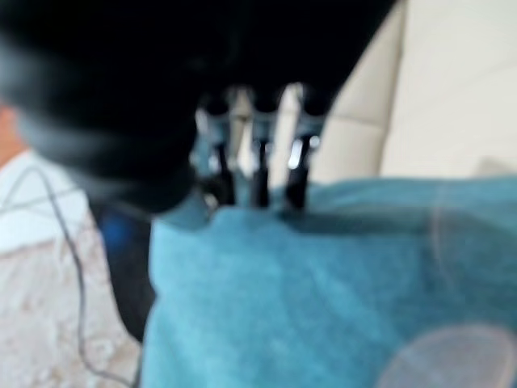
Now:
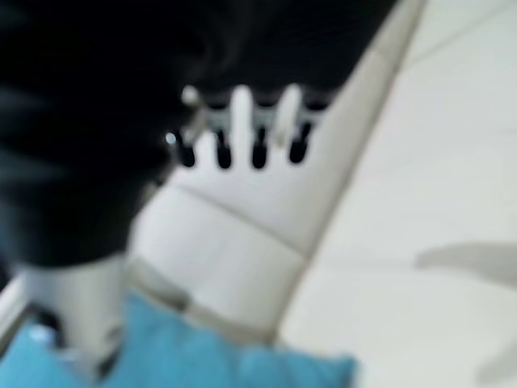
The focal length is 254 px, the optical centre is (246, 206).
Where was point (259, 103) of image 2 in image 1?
on the gripper
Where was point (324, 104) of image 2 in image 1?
on the gripper
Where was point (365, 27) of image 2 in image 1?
on the gripper
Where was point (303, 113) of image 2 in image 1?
on the gripper
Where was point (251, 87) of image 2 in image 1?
on the gripper
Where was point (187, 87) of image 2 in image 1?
on the gripper
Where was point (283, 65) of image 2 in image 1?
on the gripper
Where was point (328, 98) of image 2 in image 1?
on the gripper
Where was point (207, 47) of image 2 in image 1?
on the gripper
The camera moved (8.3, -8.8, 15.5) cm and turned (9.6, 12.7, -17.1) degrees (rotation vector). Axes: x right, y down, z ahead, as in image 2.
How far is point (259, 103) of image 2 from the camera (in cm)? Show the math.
Match in image 1: it moves with the camera, so can't triangulate
Depth ≈ 9.7 cm
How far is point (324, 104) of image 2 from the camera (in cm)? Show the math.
Match in image 1: it moves with the camera, so can't triangulate
Depth ≈ 9.3 cm
